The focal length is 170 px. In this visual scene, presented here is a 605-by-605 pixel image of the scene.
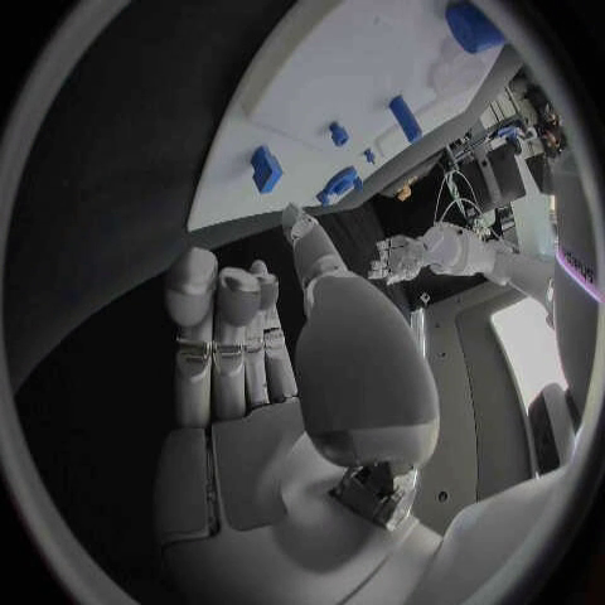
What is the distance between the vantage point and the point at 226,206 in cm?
15.5

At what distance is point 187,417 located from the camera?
0.07 meters

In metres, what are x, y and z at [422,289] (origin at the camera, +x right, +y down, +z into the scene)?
(2.249, -0.196, 2.565)

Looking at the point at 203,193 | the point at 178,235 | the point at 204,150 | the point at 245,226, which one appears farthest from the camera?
the point at 245,226

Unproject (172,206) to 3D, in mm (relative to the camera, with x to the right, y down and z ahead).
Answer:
(-106, -65, 111)

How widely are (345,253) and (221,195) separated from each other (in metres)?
1.36

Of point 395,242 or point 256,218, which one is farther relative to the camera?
point 395,242

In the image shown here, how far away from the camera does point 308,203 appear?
0.30 metres

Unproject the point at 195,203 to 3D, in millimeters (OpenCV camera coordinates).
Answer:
(-88, -69, 122)

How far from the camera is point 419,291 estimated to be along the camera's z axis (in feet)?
8.61

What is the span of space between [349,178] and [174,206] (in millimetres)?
258

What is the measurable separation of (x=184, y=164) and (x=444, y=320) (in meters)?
3.17

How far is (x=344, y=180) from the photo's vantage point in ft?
0.83

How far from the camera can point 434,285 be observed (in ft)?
7.80

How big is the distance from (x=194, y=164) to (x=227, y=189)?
0.137ft

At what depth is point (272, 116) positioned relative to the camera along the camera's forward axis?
0.08 m

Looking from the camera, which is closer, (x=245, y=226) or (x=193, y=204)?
(x=193, y=204)

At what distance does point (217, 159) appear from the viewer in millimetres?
97

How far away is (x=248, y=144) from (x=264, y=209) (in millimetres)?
117

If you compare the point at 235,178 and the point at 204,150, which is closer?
the point at 204,150

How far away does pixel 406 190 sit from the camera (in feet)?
5.62

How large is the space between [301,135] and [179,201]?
0.11 m

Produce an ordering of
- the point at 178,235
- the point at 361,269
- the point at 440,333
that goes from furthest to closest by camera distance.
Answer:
1. the point at 440,333
2. the point at 361,269
3. the point at 178,235
